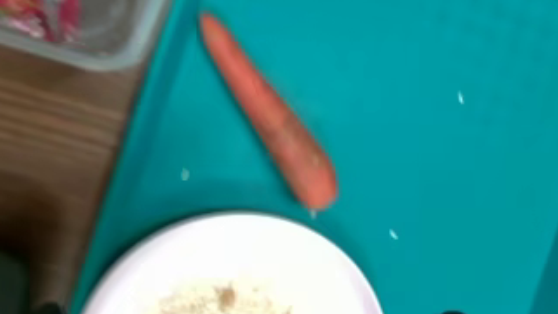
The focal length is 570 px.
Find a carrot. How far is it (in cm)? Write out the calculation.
Location: (296, 151)
Edges: (203, 14), (330, 204)
Apparent span = sqrt((330 - 203)^2 + (204 - 14)^2) = 229 px
Actual span ≈ 13.2 cm
Depth = focal length * actual span / apparent span = 570 * 13.2 / 229 = 32.9 cm
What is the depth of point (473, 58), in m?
0.361
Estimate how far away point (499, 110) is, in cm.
36.6
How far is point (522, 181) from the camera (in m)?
0.371
